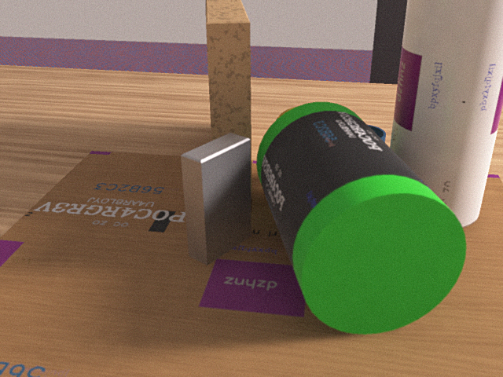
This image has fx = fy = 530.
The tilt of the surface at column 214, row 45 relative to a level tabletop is 90°.
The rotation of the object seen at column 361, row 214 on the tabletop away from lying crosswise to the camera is 81°.
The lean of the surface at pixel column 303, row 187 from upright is 42°.
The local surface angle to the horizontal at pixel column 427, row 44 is 90°.
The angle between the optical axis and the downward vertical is 62°.
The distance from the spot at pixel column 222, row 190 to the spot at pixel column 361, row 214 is 8 centimeters.
